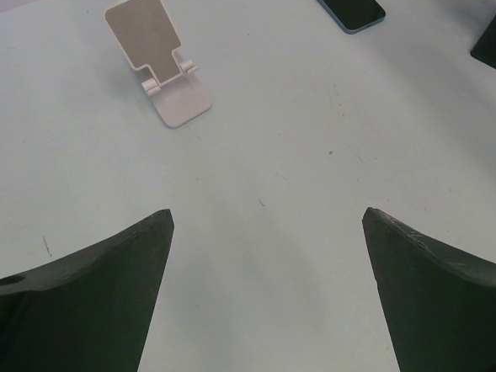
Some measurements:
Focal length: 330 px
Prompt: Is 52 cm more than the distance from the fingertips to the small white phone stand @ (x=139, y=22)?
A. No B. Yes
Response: B

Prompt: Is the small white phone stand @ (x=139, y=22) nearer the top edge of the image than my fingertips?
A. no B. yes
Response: B

